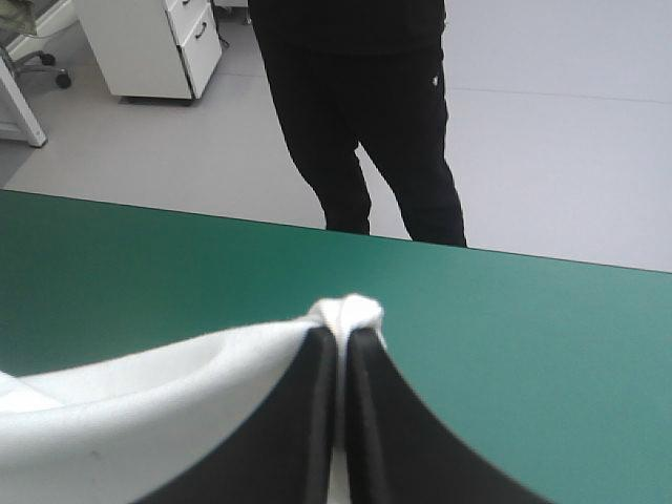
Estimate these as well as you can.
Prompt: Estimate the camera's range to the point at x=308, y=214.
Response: ~173.4 centimetres.

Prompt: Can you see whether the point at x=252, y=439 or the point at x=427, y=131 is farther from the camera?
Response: The point at x=427, y=131.

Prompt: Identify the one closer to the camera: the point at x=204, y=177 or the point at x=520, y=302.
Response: The point at x=520, y=302.

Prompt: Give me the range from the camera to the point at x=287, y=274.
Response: ~67.8 centimetres.

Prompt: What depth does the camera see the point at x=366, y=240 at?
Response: ~70.7 centimetres.

